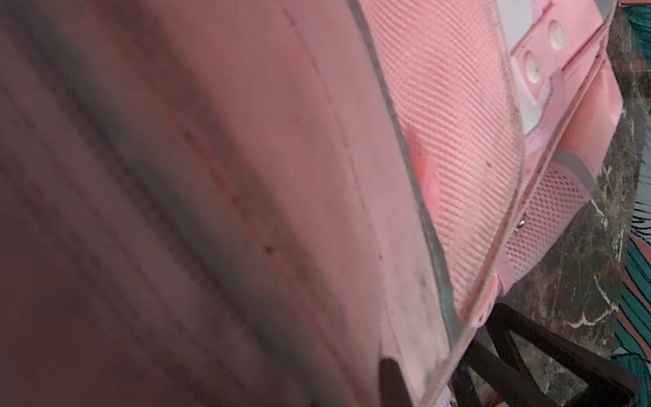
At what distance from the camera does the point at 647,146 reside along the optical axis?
25.11 inches

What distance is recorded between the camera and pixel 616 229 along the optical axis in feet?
1.69

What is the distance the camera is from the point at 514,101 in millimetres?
157

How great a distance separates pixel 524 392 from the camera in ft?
0.69

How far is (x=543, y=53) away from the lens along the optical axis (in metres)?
0.19

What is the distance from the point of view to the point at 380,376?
9.0 cm

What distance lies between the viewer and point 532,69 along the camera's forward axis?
7.24 inches

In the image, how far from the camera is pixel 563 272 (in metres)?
0.42

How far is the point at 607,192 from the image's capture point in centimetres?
48.3
